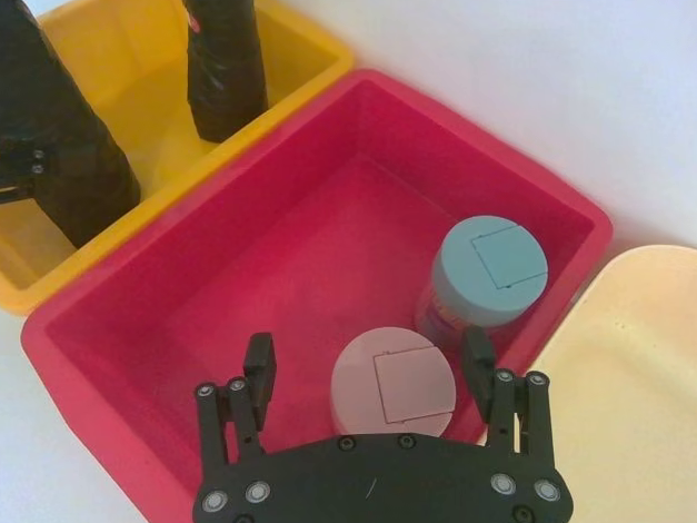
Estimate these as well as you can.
In camera coordinates, the pink-lidded jar at (391,384) has a depth of 6.7 inches.
The spot at (637,52) appears at a camera distance of 7.2 inches.
The camera is separated from the spot at (648,169) by 8.4 inches.
From the viewpoint of this photo, the spot at (31,272) is 10.5 inches away.
